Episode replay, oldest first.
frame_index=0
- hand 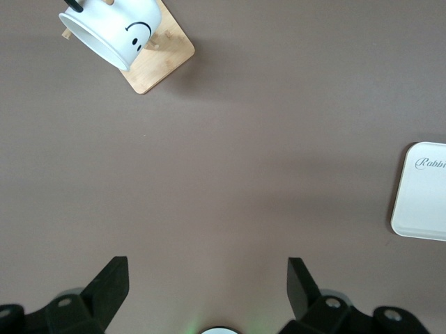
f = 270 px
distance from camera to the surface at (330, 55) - 57.2 cm
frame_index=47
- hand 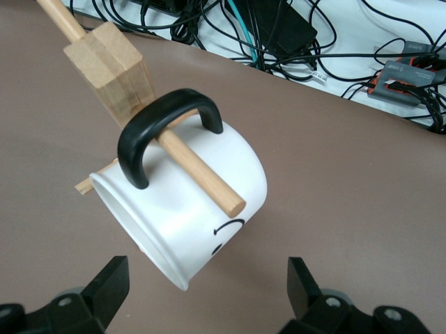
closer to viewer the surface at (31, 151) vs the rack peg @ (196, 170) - The rack peg @ (196, 170)
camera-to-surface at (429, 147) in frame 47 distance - 50.4 cm
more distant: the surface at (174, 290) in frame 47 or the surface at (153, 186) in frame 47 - The surface at (174, 290) in frame 47
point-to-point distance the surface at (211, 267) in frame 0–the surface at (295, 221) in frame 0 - 23.5 cm
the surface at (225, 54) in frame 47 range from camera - 52.8 cm
